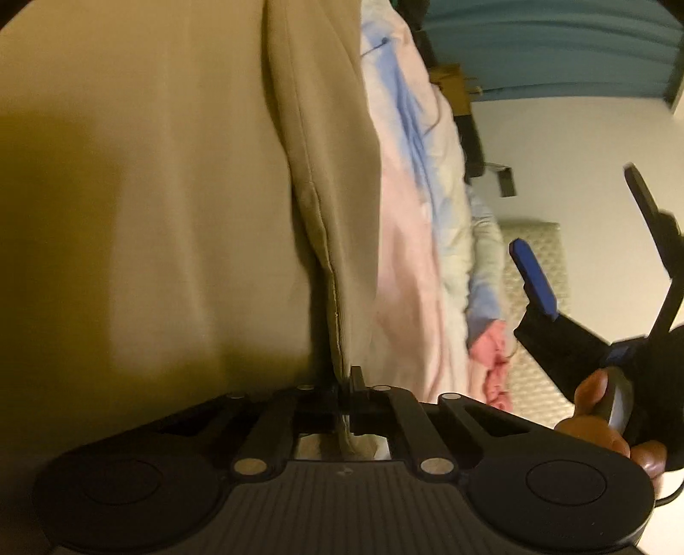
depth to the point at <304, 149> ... 0.12 m
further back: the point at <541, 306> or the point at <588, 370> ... the point at <541, 306>
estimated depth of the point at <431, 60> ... 1.36 m
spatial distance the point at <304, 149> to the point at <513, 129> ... 1.93 m
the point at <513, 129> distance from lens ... 1.50 m
